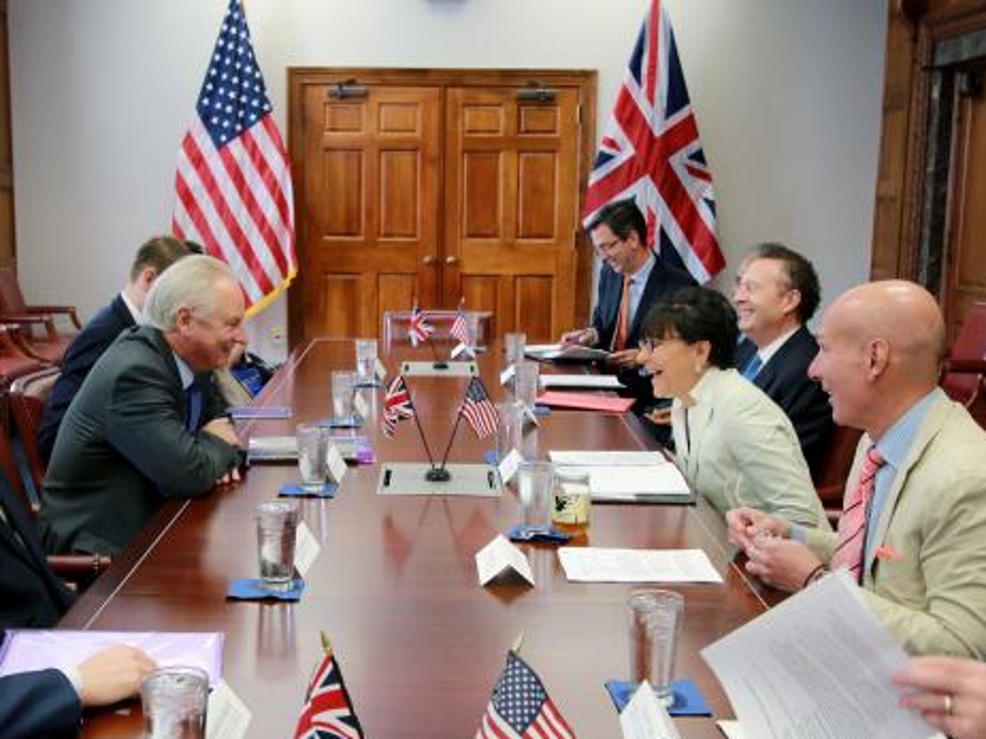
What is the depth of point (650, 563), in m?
2.318
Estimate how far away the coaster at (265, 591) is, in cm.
214.8
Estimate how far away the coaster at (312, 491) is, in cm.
288.0
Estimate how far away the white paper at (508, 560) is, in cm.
226.3
